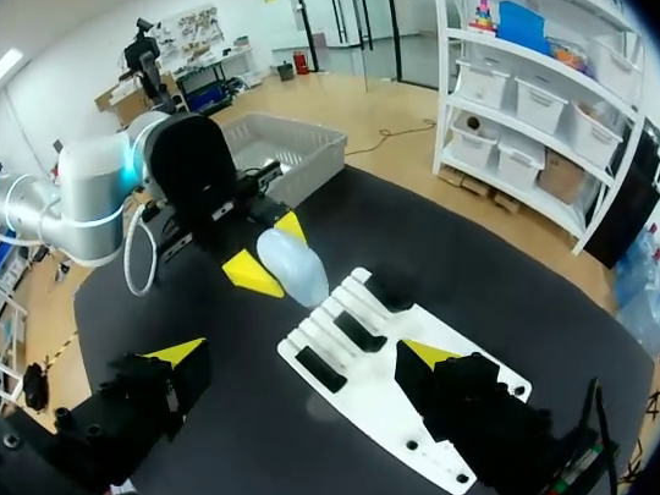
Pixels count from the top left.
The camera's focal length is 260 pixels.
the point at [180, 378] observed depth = 3 in.
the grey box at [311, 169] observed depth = 17 in.
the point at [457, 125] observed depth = 50 in.
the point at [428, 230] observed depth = 15 in.
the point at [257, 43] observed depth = 138 in.
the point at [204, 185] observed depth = 8 in.
